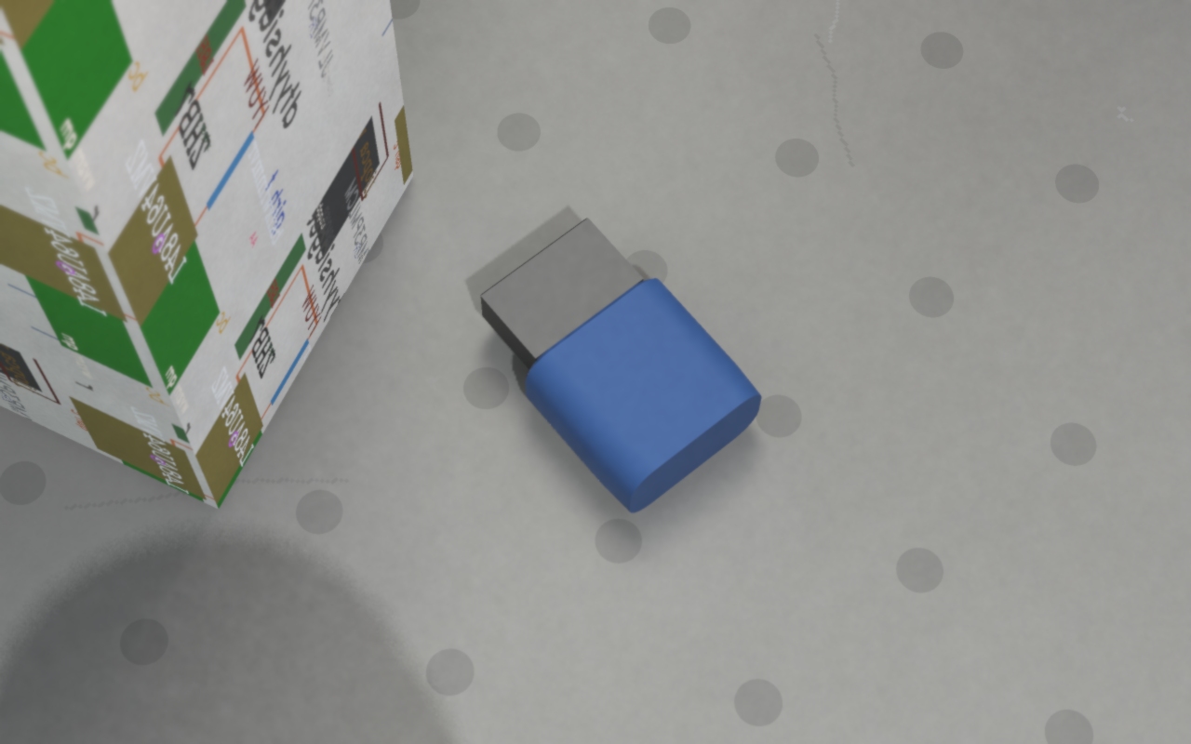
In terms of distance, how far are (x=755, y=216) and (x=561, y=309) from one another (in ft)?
0.136

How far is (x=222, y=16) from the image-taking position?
260 millimetres

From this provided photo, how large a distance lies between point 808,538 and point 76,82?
0.492 ft

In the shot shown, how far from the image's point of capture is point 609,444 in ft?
1.082

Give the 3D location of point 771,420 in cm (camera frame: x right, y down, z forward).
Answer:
(2.8, 0.8, 34.7)

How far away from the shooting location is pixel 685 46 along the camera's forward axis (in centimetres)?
37.4

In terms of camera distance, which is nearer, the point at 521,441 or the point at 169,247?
the point at 169,247

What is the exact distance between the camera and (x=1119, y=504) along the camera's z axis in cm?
34.2

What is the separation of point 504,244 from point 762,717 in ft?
0.287

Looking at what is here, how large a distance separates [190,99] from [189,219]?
2.1 cm

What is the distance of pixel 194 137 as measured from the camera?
0.267 metres

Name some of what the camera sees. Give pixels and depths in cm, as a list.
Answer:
- plug (619, 365): 33.4 cm

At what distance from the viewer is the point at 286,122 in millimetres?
295

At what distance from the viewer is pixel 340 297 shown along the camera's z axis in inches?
13.87

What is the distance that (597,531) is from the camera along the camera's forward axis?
340 millimetres

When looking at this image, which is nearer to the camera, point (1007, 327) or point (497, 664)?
point (497, 664)

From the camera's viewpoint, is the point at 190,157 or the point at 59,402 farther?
the point at 59,402

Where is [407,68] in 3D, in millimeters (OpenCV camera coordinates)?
(-32, -51, 371)
